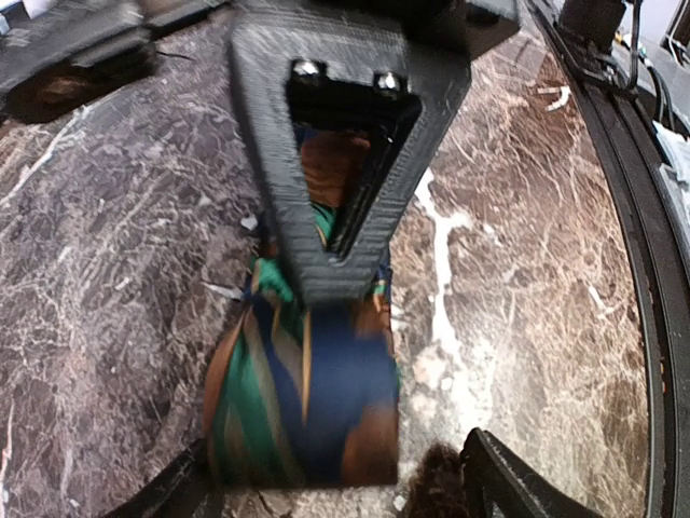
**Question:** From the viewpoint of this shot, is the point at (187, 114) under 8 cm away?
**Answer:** nope

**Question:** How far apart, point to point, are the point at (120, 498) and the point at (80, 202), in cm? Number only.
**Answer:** 13.6

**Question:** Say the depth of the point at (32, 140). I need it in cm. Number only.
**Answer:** 18.3

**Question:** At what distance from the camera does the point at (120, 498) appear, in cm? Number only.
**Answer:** 8.7

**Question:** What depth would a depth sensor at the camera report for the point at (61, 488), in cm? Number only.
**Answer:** 8.5

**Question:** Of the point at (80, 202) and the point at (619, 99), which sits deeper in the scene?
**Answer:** point at (619, 99)

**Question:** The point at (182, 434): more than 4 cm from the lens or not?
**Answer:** yep

